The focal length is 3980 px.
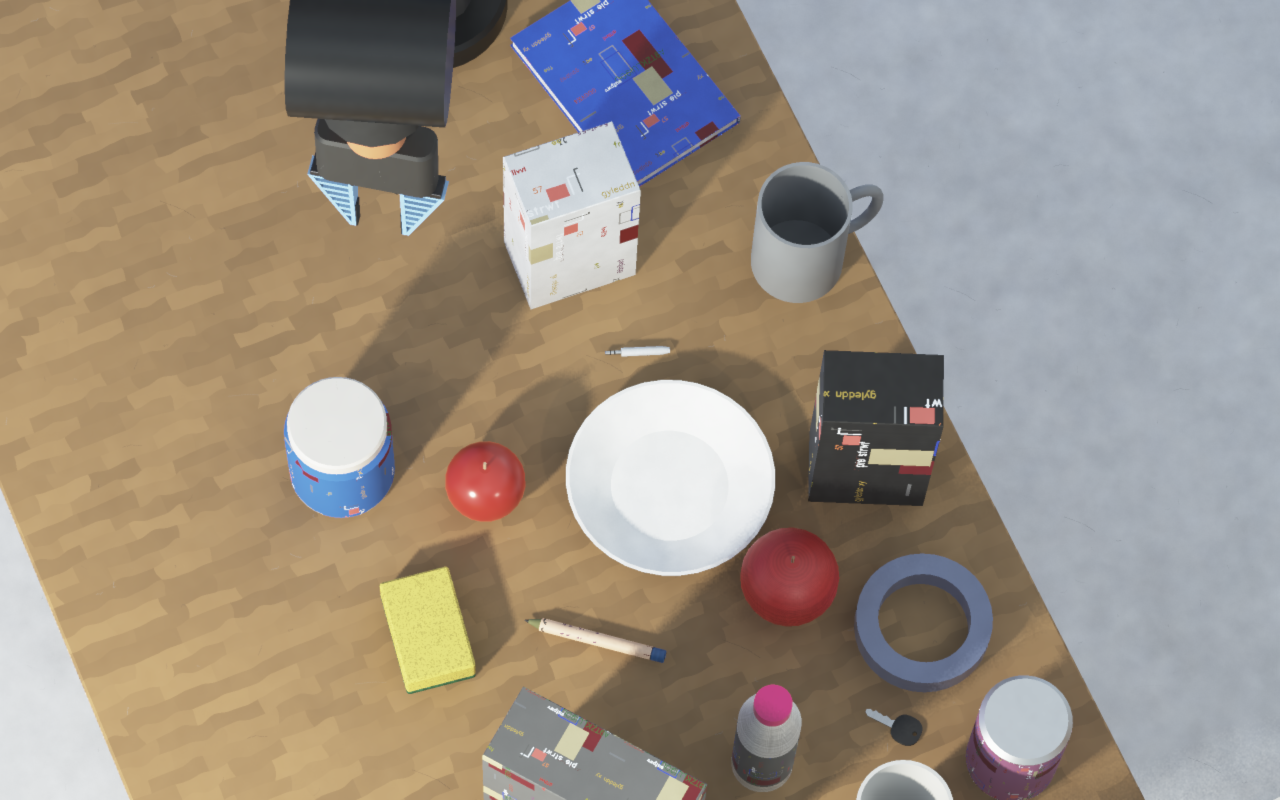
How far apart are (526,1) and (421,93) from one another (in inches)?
28.44

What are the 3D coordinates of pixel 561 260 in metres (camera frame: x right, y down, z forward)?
(-0.065, -0.115, 3.296)

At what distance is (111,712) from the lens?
322.4 centimetres

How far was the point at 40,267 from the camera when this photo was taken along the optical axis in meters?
3.370

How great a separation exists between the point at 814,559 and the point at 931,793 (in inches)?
8.57

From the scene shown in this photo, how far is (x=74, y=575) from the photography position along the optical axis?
3267mm

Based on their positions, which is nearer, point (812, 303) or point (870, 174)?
point (812, 303)

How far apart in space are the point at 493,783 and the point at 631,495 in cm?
33.9

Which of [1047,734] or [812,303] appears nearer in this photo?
[1047,734]

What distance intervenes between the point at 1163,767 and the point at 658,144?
0.933 m

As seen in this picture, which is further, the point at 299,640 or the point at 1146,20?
the point at 1146,20

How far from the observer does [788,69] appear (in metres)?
4.221

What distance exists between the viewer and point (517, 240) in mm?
3309

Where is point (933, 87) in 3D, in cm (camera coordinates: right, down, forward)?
(31.1, -33.1, 421.8)

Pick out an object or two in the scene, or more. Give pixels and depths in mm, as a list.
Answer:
- mug [805, 230]: 3397 mm
- plate [670, 477]: 3309 mm

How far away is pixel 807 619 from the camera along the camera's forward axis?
3.227 metres

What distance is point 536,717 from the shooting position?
3.023 meters

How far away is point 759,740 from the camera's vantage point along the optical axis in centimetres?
310.4
